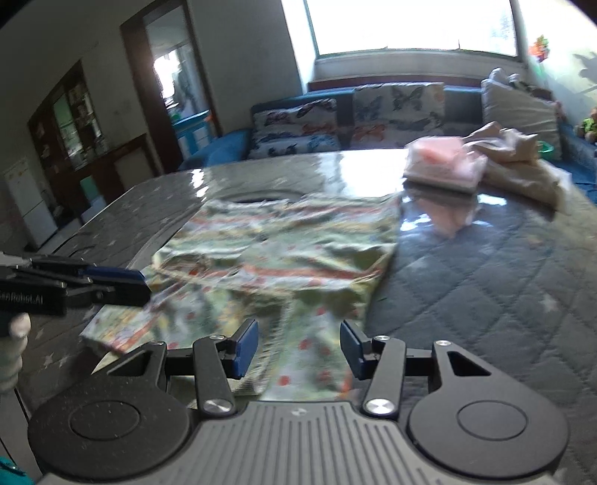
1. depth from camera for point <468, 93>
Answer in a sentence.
The range from the camera to point <468, 93> is 1.32 m.
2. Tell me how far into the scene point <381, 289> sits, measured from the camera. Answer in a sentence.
As far as I can tell, point <381, 289> is 0.24 m from the camera.
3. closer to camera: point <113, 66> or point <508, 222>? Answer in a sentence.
Depth-wise, of point <113, 66> and point <508, 222>, the nearer is point <508, 222>.
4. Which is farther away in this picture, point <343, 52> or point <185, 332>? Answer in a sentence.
Ranking point <343, 52> and point <185, 332> by depth, the farther comes out as point <343, 52>.
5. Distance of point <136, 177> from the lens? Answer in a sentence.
From where the picture was taken, point <136, 177> is about 2.68 m away.
